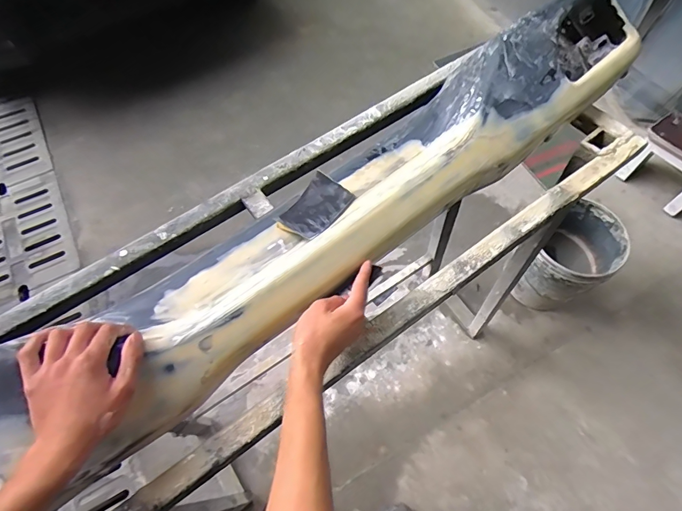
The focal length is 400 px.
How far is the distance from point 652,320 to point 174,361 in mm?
1640

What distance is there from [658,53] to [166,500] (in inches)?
88.64

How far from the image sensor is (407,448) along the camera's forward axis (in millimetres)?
1351

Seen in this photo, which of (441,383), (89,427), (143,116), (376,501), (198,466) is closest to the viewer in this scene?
(89,427)

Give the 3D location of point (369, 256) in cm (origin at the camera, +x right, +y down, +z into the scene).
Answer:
(3.9, 0.1, 53.6)

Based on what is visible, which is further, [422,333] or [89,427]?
[422,333]

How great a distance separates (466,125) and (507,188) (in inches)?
47.83

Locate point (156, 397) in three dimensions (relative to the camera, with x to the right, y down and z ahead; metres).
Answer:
(-0.207, 0.160, 0.453)

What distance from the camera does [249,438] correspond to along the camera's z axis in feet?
1.63

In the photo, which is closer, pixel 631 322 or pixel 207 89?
pixel 631 322

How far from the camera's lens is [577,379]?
55.39 inches

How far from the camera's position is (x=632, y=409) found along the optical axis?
134.2 cm

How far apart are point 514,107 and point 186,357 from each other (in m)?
0.57

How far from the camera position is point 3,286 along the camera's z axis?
5.830 ft

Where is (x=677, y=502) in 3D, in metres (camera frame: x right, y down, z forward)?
(1.022, 0.751, 1.224)

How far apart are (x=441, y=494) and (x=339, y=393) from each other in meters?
0.44

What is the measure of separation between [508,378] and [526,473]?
0.30m

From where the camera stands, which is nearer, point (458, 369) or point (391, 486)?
point (391, 486)

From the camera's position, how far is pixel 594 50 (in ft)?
2.27

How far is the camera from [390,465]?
52.17 inches

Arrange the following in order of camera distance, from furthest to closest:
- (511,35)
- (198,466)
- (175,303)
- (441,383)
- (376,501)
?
1. (441,383)
2. (376,501)
3. (511,35)
4. (175,303)
5. (198,466)

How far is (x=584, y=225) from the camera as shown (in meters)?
1.40

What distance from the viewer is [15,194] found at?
6.530 feet
